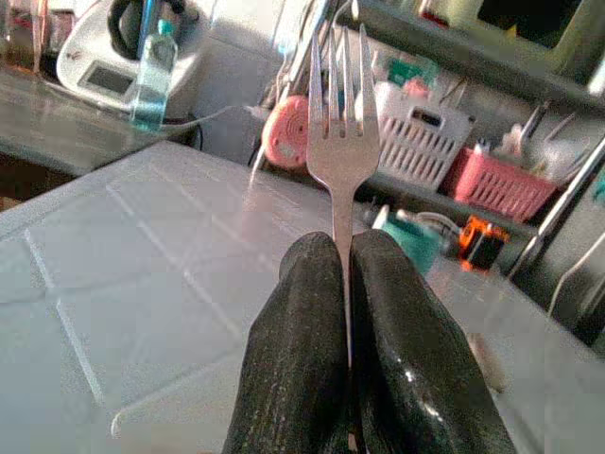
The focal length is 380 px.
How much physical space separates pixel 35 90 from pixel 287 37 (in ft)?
2.28

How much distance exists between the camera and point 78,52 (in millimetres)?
916

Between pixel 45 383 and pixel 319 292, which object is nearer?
pixel 319 292

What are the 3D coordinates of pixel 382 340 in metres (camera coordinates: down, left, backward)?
(0.020, -0.013, -0.061)

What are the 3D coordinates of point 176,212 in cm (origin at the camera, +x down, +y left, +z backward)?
(-1.0, 16.2, -48.8)

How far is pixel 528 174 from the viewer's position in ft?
3.05

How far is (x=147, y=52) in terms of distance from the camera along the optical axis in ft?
2.62

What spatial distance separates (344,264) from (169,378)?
193 mm

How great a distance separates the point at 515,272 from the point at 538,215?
0.542ft

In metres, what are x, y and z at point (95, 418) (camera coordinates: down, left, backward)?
(0.103, 0.107, -0.196)

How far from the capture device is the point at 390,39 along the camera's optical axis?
3.213 feet

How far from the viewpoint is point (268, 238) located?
0.52 metres

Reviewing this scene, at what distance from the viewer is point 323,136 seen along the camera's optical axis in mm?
121

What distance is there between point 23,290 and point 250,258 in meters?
0.22

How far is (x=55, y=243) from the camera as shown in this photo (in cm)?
32.8

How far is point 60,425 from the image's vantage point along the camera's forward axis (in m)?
0.19

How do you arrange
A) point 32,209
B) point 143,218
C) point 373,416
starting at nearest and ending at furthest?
point 373,416, point 32,209, point 143,218

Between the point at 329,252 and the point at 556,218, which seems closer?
the point at 329,252

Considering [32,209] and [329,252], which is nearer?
[329,252]

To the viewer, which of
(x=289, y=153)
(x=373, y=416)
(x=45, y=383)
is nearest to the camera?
(x=373, y=416)

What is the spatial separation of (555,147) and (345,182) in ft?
3.57

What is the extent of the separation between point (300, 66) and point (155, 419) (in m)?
0.77

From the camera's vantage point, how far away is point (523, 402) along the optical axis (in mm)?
362
